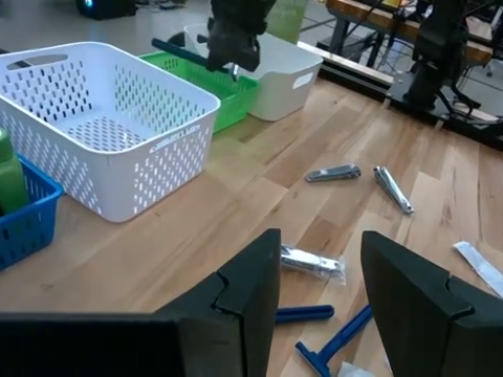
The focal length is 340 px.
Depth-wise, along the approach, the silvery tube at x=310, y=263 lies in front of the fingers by 17 cm.
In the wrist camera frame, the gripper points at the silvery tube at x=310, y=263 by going down.
